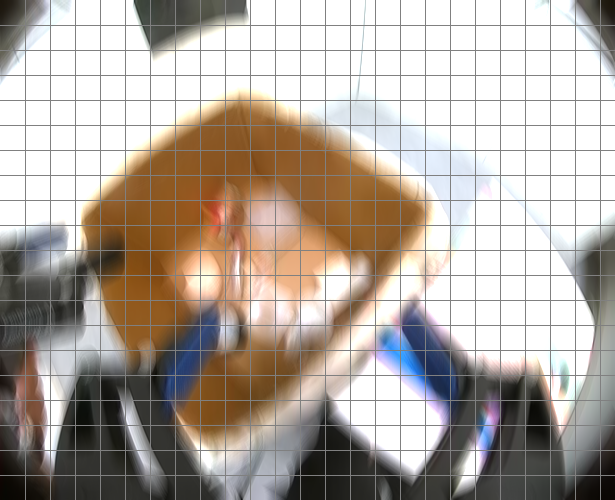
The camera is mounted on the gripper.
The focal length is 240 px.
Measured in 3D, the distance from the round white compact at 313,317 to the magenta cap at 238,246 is 6.9 inches.
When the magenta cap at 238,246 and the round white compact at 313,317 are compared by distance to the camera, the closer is the round white compact.
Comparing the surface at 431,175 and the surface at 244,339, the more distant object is the surface at 431,175.
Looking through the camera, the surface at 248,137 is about 13.7 inches away.
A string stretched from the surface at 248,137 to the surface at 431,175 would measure 40.6 inches.
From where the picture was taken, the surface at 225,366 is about 12.6 inches away.
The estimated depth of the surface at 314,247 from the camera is 16.4 inches.
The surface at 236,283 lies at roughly 15.0 inches from the camera.
